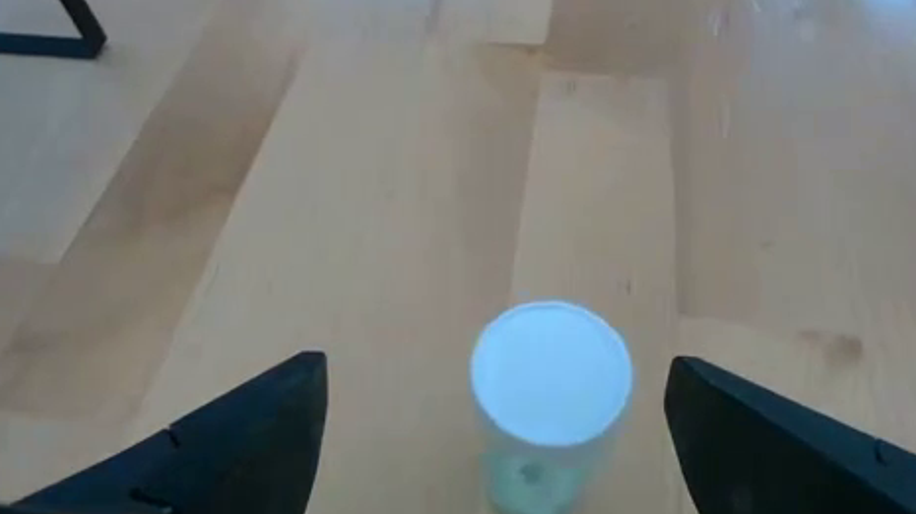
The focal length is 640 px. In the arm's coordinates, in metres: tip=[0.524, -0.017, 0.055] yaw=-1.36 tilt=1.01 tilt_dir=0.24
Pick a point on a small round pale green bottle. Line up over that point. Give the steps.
Small round pale green bottle: pixel (546, 434)
Going straight down, the gripper lands at: (500, 388)
Offset right in the image ≈ 0.006 m
Offset up in the image ≈ -0.010 m
Image right, in the arm's axes = (cos(yaw), sin(yaw)) = (cos(-1.36), sin(-1.36)) = (0.209, -0.978)
Image up, in the arm's axes = (-sin(yaw), cos(yaw)) = (0.978, 0.209)
Move = offset right × image right + offset up × image up = 0.006 × (0.209, -0.978) + (-0.010) × (0.978, 0.209) = (-0.009, -0.008) m
Target = tip + move = (0.524, -0.017) + (-0.009, -0.008) = (0.515, -0.025) m
Distance to move = √((-0.009)² + (-0.008)²) = 0.012 m
Lined up to begin with (within 0.02 m)? 0.012 < 0.02, so yes
